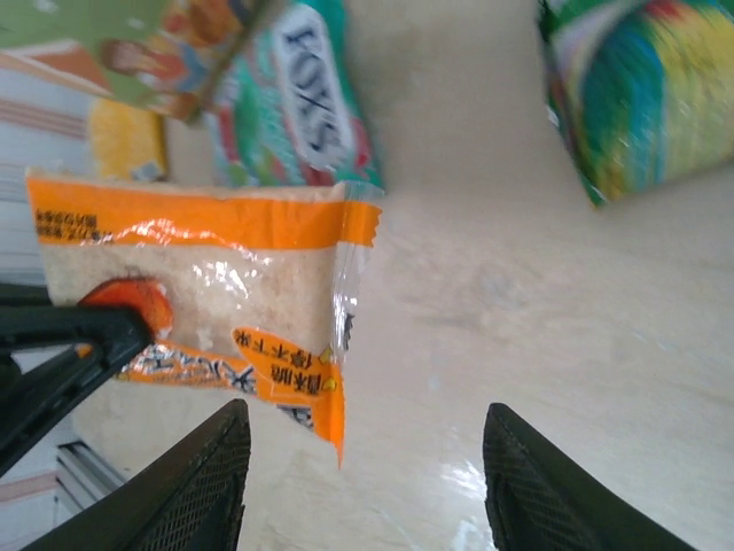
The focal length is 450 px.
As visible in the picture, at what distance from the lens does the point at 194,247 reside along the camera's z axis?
4.65 inches

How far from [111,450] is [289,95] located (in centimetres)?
47.5

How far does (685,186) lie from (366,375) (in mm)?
176

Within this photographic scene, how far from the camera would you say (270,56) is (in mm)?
269

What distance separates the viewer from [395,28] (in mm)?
252

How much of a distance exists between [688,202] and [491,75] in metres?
0.102

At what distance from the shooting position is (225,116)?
304 mm

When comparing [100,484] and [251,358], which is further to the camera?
[100,484]

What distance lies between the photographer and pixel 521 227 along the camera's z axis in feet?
0.659

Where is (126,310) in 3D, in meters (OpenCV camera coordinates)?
(-0.069, 0.011, 0.130)

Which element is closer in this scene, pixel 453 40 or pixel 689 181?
pixel 689 181

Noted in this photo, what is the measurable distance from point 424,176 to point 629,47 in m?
0.107

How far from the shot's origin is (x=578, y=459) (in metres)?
0.182

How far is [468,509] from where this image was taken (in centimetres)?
21.5

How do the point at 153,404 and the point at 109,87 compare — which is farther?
the point at 153,404

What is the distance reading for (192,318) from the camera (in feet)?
0.420

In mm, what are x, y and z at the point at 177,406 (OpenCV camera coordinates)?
(-173, 124, 415)
